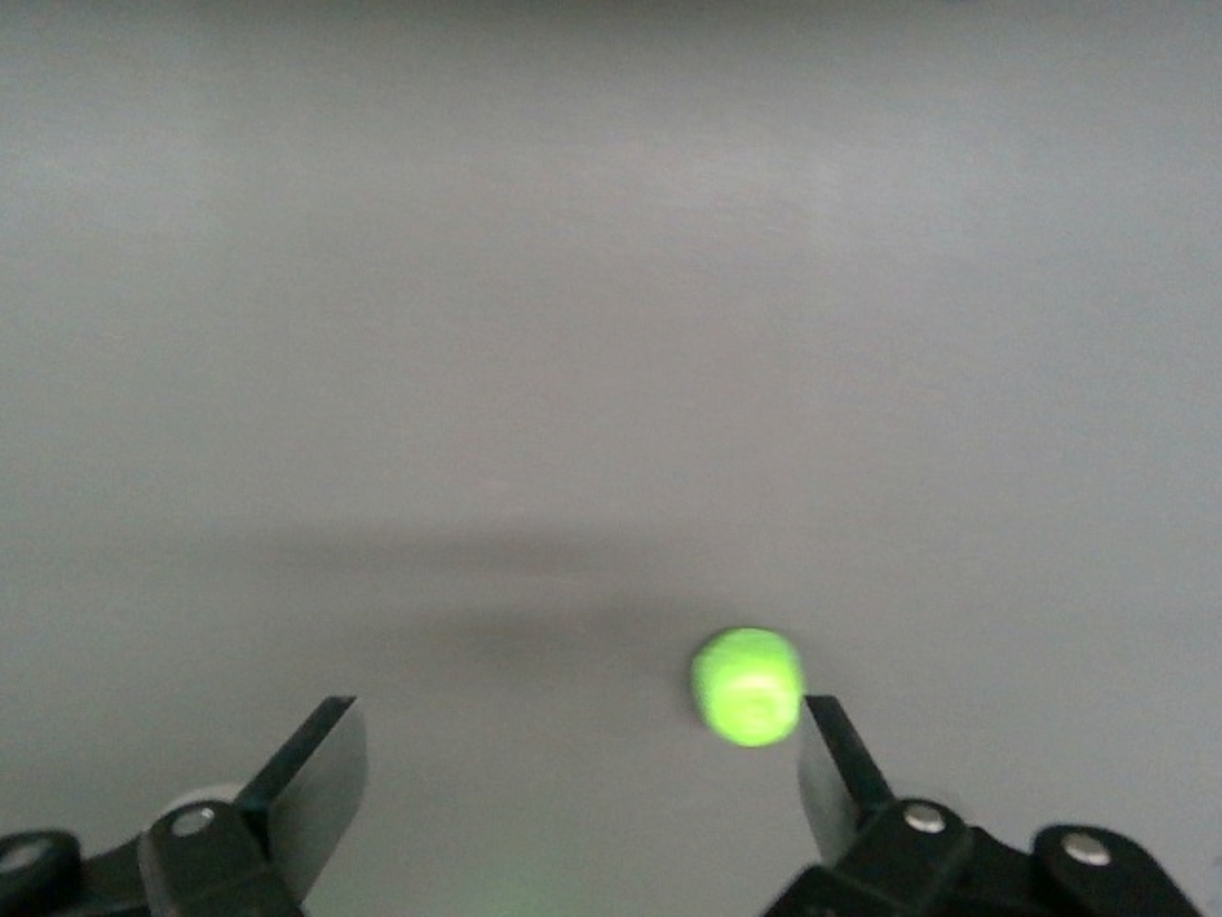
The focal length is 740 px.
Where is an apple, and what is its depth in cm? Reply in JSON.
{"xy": [747, 686], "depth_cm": 49.3}
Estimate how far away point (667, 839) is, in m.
0.587
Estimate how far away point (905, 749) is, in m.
0.570
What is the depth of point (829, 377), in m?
0.519
